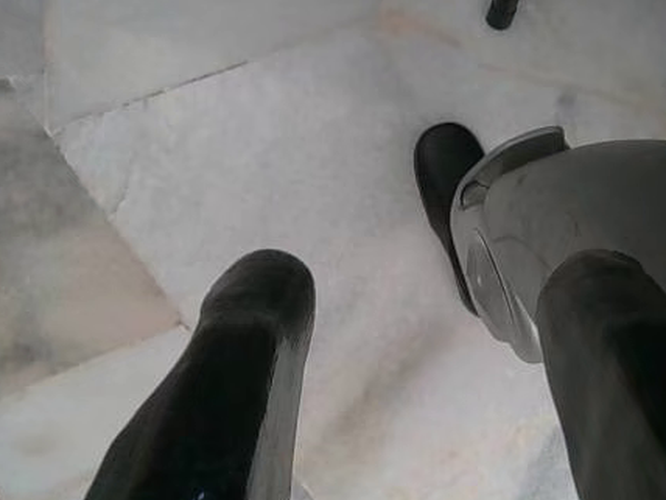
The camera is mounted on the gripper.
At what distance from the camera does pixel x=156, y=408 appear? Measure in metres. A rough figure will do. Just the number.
0.07

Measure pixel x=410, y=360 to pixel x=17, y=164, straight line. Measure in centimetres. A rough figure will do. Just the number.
42

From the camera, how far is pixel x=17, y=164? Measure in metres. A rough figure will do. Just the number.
0.62

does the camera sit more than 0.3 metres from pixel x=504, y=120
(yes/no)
Yes.

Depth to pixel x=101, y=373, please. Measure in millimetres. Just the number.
652

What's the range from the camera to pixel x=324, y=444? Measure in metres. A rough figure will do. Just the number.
0.64

